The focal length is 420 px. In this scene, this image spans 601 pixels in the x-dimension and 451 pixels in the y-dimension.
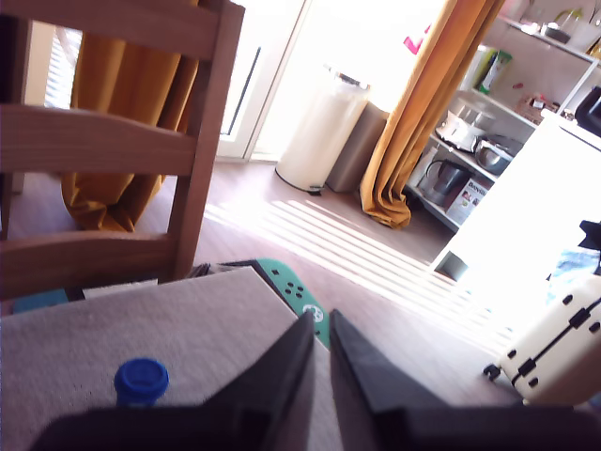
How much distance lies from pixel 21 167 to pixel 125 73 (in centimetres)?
86.5

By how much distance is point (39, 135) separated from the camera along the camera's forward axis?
0.370 m

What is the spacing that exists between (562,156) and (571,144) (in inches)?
2.40

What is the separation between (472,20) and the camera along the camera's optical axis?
2.199 meters

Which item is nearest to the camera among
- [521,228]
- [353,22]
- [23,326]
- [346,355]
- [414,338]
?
[346,355]

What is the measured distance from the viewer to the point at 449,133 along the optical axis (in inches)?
116.72

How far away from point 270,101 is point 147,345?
2.266 meters

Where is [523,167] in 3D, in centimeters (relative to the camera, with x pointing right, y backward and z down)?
(105.3, -205.0, -26.9)

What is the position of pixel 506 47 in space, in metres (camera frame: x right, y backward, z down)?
(1.335, -2.817, -1.163)

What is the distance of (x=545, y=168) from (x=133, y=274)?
2.005 metres

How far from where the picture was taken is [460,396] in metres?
1.540

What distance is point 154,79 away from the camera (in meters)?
1.136

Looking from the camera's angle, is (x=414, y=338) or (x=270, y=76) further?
(x=270, y=76)

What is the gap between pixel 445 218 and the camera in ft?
10.219

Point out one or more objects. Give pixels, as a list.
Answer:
- white shelving (513,114)

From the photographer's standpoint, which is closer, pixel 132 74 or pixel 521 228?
pixel 132 74

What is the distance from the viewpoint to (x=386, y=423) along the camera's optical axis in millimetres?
64

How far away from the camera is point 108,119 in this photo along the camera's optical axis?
1.307 ft
